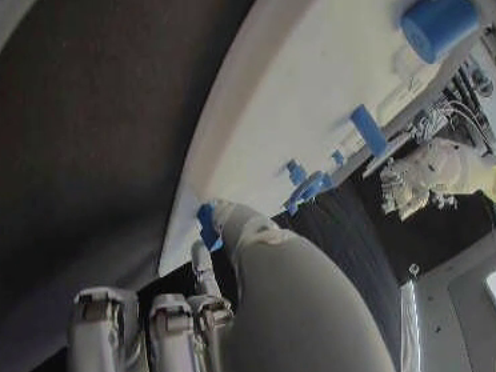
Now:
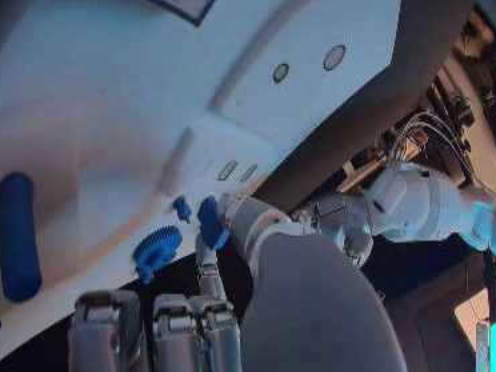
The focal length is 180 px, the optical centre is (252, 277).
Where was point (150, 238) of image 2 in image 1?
[313, 174]
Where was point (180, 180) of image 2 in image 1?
[352, 139]
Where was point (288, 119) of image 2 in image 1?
[390, 113]
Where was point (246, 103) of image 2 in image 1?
[387, 107]
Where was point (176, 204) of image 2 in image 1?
[336, 153]
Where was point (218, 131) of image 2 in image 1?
[373, 117]
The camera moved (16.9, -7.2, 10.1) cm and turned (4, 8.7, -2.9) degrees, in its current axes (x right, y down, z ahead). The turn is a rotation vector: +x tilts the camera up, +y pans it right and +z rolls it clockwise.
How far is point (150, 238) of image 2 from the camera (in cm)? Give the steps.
In image 1: (313, 174)
Lens distortion: too large to triangulate
Estimated depth ≈ 17.1 cm
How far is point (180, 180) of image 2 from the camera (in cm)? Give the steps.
In image 1: (352, 139)
Lens distortion: too large to triangulate
Estimated depth ≈ 12.6 cm
